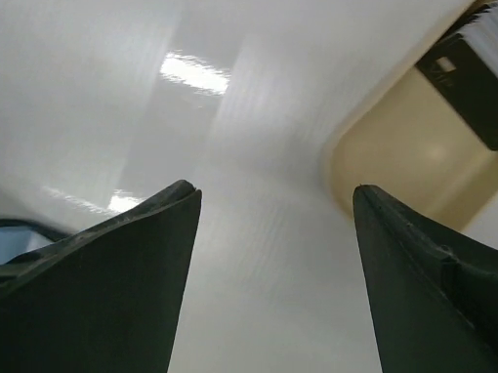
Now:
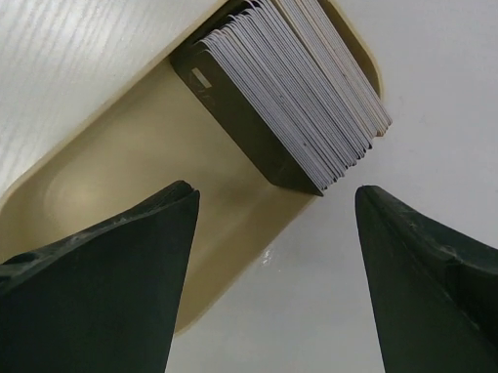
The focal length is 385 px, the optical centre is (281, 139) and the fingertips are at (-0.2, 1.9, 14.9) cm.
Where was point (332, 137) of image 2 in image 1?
out of view
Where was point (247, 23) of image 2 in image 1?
[489, 18]
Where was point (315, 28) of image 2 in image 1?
out of view
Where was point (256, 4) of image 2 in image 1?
[494, 5]
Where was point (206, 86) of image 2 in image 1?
[448, 70]
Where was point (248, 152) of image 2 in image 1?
[472, 123]
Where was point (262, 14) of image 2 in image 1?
out of view
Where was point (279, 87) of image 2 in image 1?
out of view
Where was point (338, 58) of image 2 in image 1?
out of view
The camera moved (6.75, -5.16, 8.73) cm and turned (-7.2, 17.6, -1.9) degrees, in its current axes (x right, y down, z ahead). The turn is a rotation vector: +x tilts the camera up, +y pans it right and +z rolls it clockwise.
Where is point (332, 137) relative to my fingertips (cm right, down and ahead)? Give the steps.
Same point in image 1: out of view, so can't triangulate
Depth ≈ 17.5 cm
Right of the camera = (x - centre x) · depth / focal length = (332 - 281) · 17.5 / 385 = 2.3 cm
Down from the camera = (y - centre y) · depth / focal length = (137 - 139) · 17.5 / 385 = -0.1 cm
Offset = (right, down, depth) - fingertips = (2.3, -0.1, 17.5) - (-0.2, 1.9, 14.9) = (2.5, -2.0, 2.6) cm
If I closed now, would that point be between the fingertips? no
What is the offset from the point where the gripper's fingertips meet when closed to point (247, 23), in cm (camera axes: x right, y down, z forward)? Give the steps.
Same point in image 1: (489, 18)
Lens distortion: small
With the camera's turn undone = (489, 18) rotated by (7.2, -17.6, 1.9) degrees = (364, -16)
Shift in x = 364 - 247 = 117 px
Pixels from centre = 364 - 281 = 83 px
Depth = (focal length · move right - pixels from centre · move ahead) / shift = (385 · 6.75 - 83 · 8.73) / 117 = (2598.75 - 724.59) / 117 = 1874.16 / 117 = 16.0 cm
Right of the camera = (x - centre x) · depth / focal length = (247 - 281) · 16.0 / 385 = -1.4 cm
Down from the camera = (y - centre y) · depth / focal length = (23 - 139) · 16.0 / 385 = -4.8 cm
Offset = (right, down, depth) - fingertips = (-1.4, -4.8, 16.0) - (-0.2, 1.9, 14.9) = (-1.2, -6.7, 1.1) cm
If I closed now, would that point be between the fingertips? no
